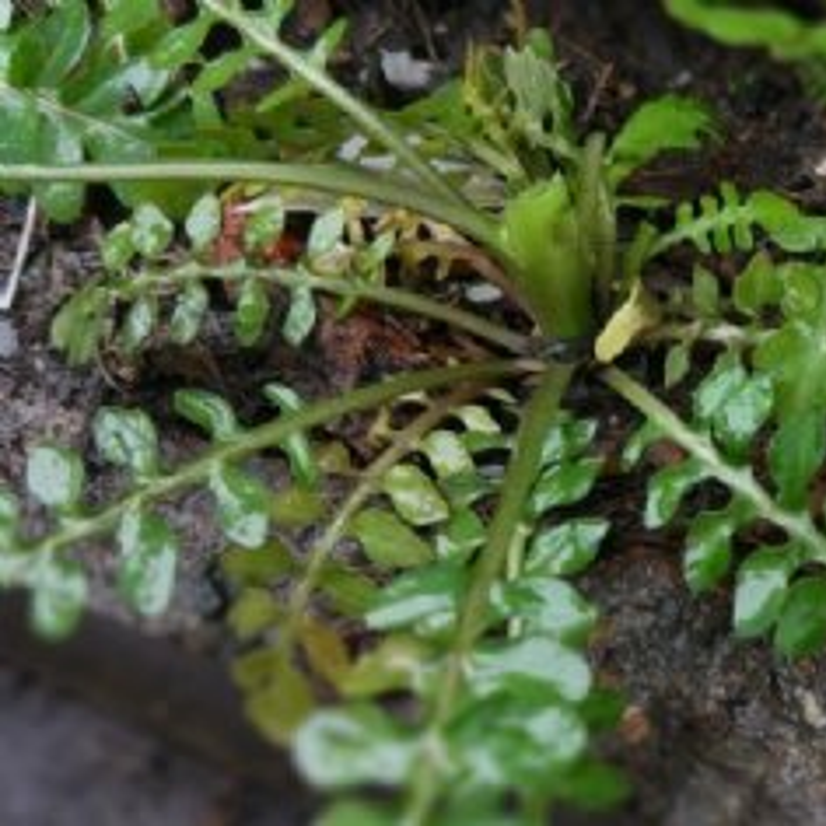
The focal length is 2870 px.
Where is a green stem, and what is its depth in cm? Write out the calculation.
Pixel: (271, 439)
Edges: (29, 547), (516, 362)
Apparent span = sqrt((516 - 29)^2 + (547 - 362)^2) = 521 px
Actual span: about 6.6 cm
Distance from the camera = focal length * actual span / apparent span = 2870 * 6.6 / 521 = 36.4 cm
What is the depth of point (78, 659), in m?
0.34
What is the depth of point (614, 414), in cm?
39.7
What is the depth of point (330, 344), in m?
0.40
